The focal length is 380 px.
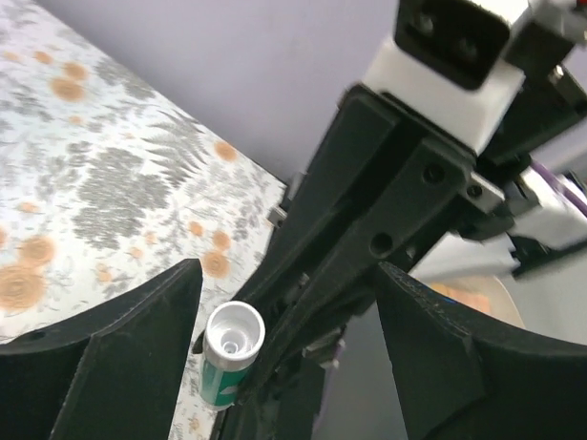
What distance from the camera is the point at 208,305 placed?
0.462 m

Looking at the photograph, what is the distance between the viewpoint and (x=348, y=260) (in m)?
0.148

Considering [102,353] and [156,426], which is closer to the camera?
[102,353]

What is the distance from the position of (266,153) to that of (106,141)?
0.277 metres

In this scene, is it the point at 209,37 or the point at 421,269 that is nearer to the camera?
the point at 421,269

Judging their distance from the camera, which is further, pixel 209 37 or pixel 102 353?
pixel 209 37

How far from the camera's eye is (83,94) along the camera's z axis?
1.651ft

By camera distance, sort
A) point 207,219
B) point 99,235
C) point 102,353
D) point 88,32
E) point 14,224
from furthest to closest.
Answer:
point 88,32 > point 207,219 > point 99,235 > point 14,224 > point 102,353

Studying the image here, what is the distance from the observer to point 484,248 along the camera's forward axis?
441 millimetres

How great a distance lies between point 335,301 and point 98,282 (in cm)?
32.4

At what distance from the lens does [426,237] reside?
171 mm

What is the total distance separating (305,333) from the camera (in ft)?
0.544

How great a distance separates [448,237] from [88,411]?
430 millimetres

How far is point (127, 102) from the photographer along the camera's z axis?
0.546 meters

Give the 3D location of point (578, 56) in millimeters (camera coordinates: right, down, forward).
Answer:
(382, -218, 501)

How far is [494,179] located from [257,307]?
18.8 cm

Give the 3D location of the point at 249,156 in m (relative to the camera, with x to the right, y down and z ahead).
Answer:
(-0.081, -0.118, 0.692)

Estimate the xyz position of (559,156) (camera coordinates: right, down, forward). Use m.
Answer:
(0.429, -0.103, 0.600)

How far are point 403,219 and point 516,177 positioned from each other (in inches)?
5.90

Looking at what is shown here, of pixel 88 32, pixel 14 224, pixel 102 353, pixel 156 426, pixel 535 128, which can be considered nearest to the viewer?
pixel 102 353

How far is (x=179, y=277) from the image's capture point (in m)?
0.121

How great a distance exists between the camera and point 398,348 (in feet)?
0.379

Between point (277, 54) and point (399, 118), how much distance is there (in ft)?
1.540
